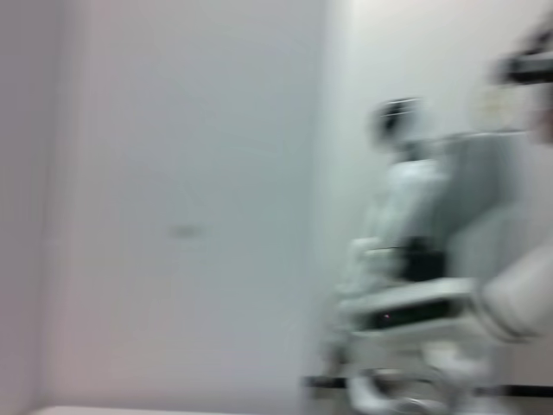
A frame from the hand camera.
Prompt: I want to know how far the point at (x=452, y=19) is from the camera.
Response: 242.1 cm.

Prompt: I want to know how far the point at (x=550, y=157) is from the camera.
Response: 188.1 cm.

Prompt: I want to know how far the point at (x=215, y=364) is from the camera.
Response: 80.9 cm.

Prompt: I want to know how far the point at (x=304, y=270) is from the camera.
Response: 79.5 cm.

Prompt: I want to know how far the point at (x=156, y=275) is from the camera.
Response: 81.6 cm.

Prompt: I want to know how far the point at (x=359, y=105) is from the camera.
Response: 246.3 cm.

